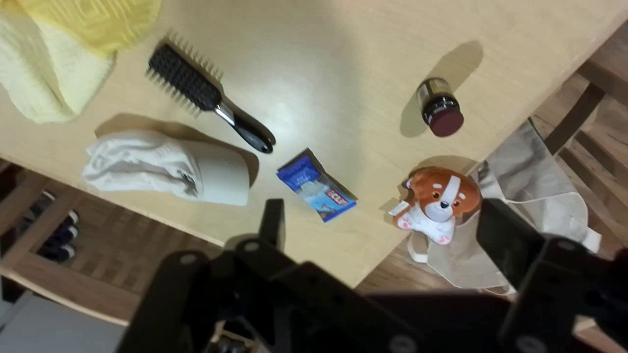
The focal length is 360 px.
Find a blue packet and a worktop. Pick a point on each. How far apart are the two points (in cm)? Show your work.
Blue packet: at (316, 188), depth ≈ 61.2 cm
Worktop: at (363, 49), depth ≈ 48.6 cm
Offset across the image ≈ 20.2 cm
Depth offset = 61.2 - 48.6 = 12.6 cm
Distance = √(offset across the image² + depth offset²) = √(20.2² + 12.6²) = 23.8 cm
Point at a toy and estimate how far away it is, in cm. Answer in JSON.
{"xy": [444, 196], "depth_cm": 55.2}
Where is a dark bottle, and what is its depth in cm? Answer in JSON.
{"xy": [439, 105], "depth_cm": 44.0}
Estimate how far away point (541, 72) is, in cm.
48.3
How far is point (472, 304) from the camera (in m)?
0.092
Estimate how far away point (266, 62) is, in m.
0.511
